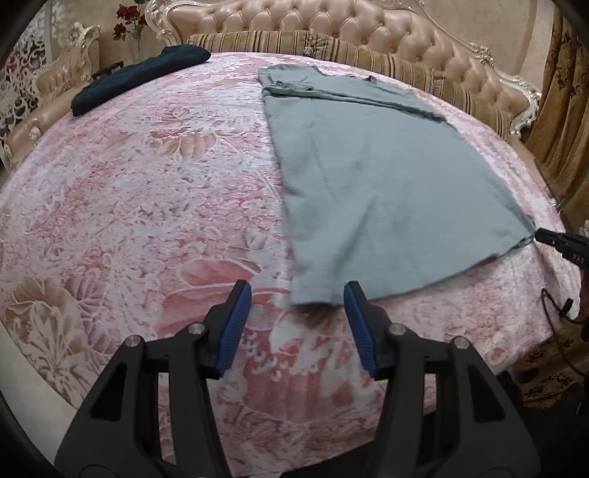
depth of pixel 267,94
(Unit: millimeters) It's 278 mm away.
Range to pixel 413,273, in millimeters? Estimated at 147 mm.
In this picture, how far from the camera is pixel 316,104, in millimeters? About 284 mm.
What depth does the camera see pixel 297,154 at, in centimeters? 20.0 cm.
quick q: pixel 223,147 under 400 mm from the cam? Yep.
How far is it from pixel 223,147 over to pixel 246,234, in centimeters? It comes to 10.7 cm.
